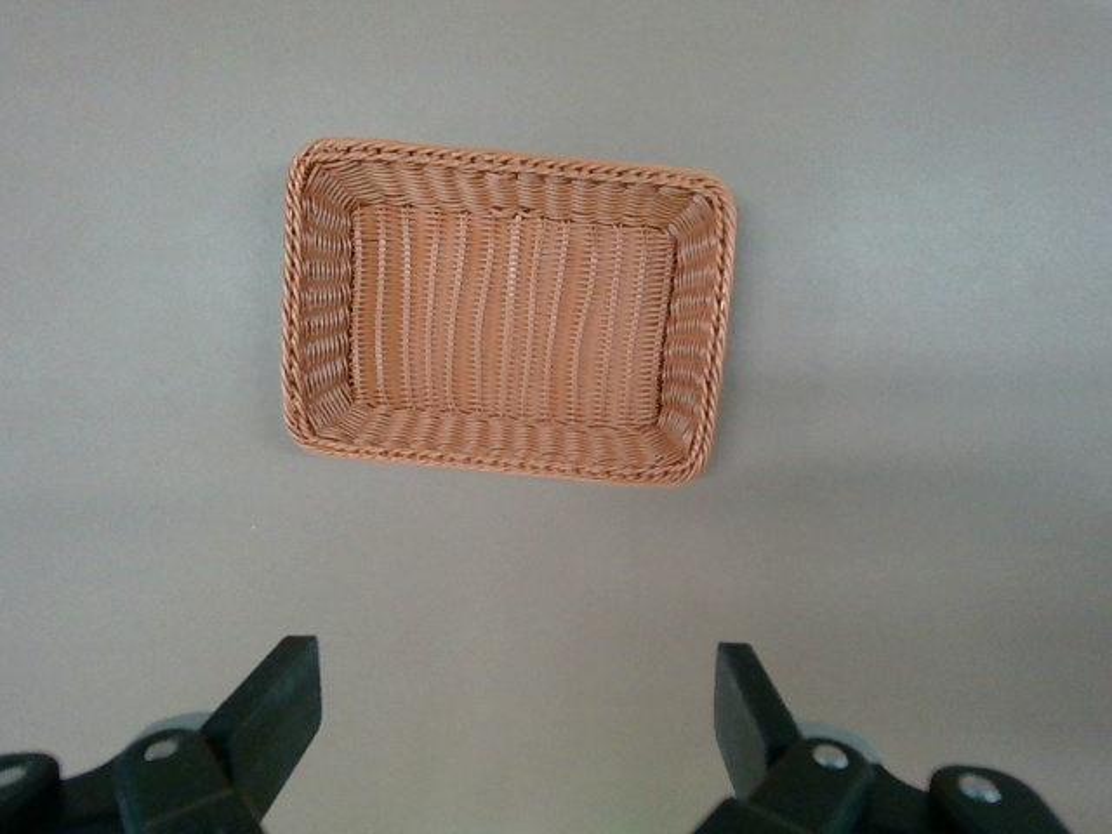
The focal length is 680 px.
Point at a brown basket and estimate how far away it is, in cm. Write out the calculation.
Pixel: (499, 311)
Endpoints: (285, 291), (726, 332)
Size in pixels = sqrt((726 - 285)^2 + (332 - 291)^2) = 443 px
True size: about 34.2 cm
Depth = focal length * true size / size in pixels = 680 * 34.2 / 443 = 52.5 cm
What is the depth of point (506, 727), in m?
0.65
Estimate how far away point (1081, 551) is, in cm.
62.2
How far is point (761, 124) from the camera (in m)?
0.56
